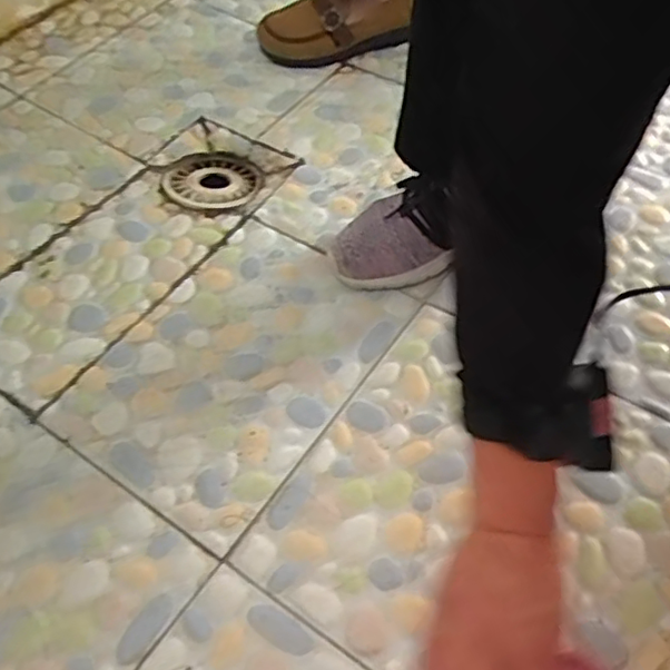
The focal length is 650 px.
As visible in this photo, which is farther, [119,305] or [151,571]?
[119,305]

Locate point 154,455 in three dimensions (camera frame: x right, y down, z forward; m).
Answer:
(-0.151, 0.101, 0.547)

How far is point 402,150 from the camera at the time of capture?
59.5 centimetres

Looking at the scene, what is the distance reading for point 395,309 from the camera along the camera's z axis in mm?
633

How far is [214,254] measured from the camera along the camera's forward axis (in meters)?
0.694

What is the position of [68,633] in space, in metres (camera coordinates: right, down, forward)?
(-0.190, 0.213, 0.466)

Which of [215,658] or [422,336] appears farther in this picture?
[422,336]

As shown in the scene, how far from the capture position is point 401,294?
0.646 metres

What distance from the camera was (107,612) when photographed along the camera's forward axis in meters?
0.475

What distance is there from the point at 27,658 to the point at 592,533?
41.7 centimetres

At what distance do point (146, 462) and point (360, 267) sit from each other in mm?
264

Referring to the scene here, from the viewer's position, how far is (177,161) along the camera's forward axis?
79.9 centimetres

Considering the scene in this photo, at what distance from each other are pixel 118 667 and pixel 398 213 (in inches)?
17.45

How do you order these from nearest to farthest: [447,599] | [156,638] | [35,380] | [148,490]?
1. [447,599]
2. [156,638]
3. [148,490]
4. [35,380]

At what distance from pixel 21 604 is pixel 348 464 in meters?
0.264

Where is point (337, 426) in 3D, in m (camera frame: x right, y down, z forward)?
(0.002, 0.078, 0.559)

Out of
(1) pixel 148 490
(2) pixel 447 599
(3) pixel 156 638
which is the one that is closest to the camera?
(2) pixel 447 599

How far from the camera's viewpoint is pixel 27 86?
34.87 inches

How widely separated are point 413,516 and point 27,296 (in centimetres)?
44.2

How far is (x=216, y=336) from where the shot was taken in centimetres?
62.0

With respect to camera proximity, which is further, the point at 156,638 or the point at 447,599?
the point at 156,638

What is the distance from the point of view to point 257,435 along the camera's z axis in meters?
0.555

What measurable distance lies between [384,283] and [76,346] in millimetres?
301
